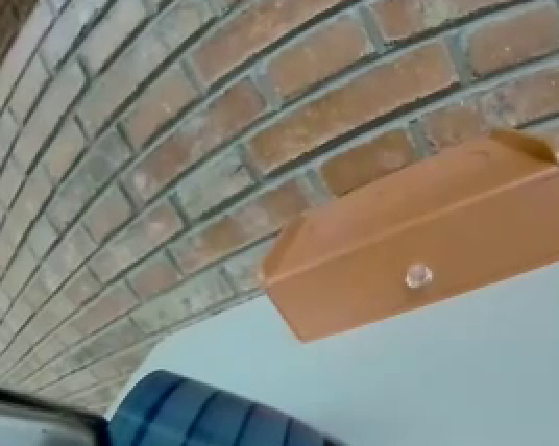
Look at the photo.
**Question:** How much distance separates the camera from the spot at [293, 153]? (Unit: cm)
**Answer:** 35.2 centimeters

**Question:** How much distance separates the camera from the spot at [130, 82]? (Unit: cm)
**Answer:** 37.5 centimeters

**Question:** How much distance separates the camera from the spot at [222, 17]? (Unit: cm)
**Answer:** 32.0 centimeters

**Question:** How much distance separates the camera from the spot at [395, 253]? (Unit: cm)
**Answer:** 20.9 centimeters

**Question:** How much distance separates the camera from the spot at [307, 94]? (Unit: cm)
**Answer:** 32.5 centimeters

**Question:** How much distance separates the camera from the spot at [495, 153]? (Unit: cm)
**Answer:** 23.3 centimeters

